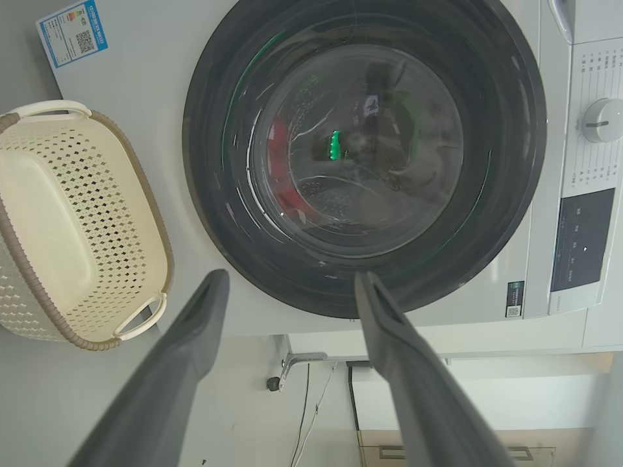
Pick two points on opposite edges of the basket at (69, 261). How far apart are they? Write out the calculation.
Physical span ≈ 26.3 cm
Opposite edges: (0, 116), (111, 347)
Span in the image = √((111 - 0)² + (347 - 116)²) = 256 px
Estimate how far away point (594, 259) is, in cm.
43.1
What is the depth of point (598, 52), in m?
0.338
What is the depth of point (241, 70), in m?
0.384
